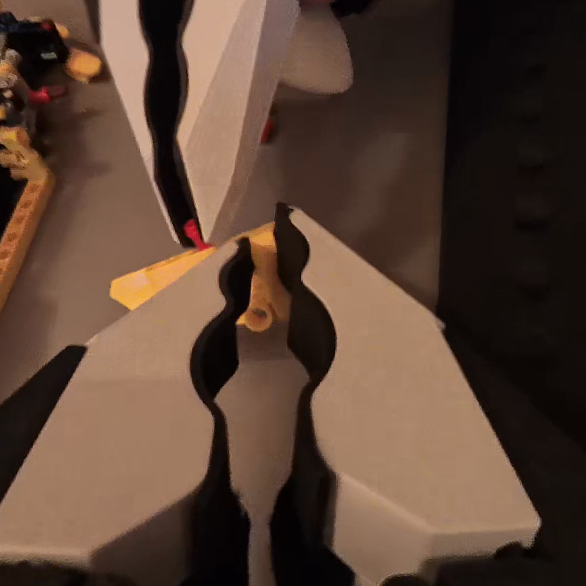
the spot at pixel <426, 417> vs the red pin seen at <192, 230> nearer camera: spot at pixel <426, 417>
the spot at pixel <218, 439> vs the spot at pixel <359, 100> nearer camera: spot at pixel <218, 439>
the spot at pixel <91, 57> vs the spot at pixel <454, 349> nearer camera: spot at pixel <454, 349>
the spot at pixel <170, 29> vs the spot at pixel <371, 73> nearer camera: spot at pixel <170, 29>
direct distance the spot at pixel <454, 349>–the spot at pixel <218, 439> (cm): 4.1
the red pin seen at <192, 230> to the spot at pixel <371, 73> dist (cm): 13.2
